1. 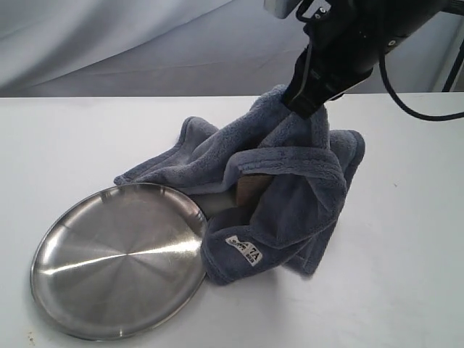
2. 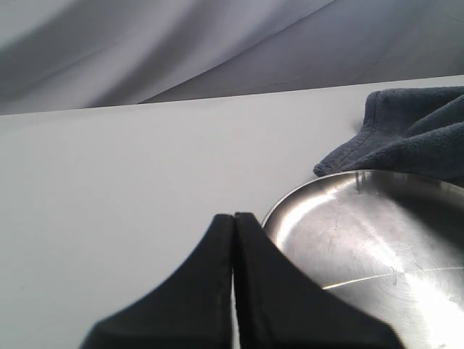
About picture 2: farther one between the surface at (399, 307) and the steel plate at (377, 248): steel plate at (377, 248)
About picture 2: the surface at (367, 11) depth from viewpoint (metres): 1.06
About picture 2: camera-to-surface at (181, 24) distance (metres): 1.03
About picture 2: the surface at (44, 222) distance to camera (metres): 0.40
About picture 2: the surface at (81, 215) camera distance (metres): 0.40
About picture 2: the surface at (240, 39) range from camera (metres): 1.07
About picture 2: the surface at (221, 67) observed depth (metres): 1.14
